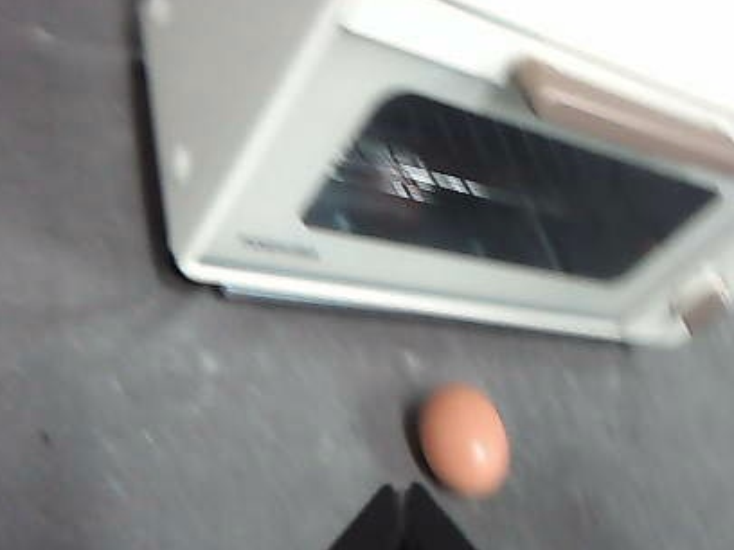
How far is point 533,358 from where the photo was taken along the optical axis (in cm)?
52.5

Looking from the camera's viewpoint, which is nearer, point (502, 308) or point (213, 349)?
point (213, 349)

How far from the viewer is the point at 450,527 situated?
0.10 meters

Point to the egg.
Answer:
[463, 441]

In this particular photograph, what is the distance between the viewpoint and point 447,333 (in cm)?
49.9

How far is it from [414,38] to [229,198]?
0.344 feet

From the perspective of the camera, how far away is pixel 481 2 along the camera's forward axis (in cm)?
30.2

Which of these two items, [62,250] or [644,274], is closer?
[62,250]

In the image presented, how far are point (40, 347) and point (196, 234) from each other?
0.268 feet

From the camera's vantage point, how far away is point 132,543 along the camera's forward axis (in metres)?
0.32

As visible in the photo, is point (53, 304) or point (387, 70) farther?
point (53, 304)

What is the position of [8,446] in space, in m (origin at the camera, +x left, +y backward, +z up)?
(0.138, -0.321, -0.067)

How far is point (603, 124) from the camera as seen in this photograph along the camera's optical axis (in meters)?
0.33

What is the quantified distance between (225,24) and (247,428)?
0.18 m

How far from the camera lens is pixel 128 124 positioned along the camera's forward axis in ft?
1.56

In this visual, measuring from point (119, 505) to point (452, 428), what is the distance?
16.4 centimetres

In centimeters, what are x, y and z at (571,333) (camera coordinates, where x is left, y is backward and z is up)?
(-14.3, -56.4, -4.1)

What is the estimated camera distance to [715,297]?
0.51m
